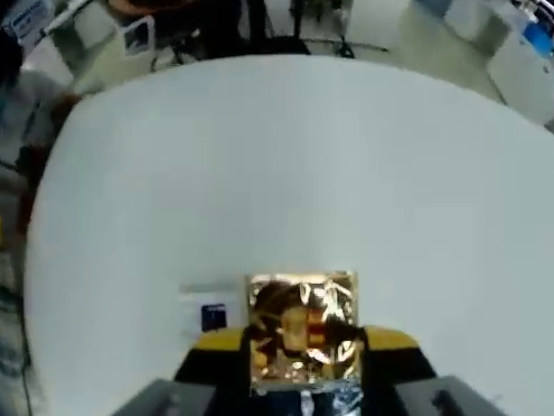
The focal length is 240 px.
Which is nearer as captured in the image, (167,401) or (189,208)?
(167,401)

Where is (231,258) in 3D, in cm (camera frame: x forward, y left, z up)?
(17.7, 3.6, -3.8)

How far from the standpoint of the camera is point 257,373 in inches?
3.93

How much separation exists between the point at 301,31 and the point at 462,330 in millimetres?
1930

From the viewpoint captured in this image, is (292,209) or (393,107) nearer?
(292,209)

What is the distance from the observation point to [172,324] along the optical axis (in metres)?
0.16

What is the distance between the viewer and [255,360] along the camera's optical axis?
0.10 m

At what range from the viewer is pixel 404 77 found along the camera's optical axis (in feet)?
0.82

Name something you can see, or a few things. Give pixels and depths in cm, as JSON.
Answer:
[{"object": "gold box", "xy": [302, 327], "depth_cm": 10.6}, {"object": "table", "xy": [317, 159], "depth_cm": 20.4}]

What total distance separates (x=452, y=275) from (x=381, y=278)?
7.5cm

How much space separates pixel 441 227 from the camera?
17.6cm

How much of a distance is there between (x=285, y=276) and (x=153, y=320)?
0.13 m

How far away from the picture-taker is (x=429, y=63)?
4.520ft

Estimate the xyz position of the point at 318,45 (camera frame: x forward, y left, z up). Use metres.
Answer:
(1.393, -0.258, 1.195)

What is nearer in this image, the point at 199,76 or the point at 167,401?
the point at 167,401

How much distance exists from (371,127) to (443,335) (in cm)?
21.4

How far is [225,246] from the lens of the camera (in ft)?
0.59

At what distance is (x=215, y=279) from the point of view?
0.563 feet
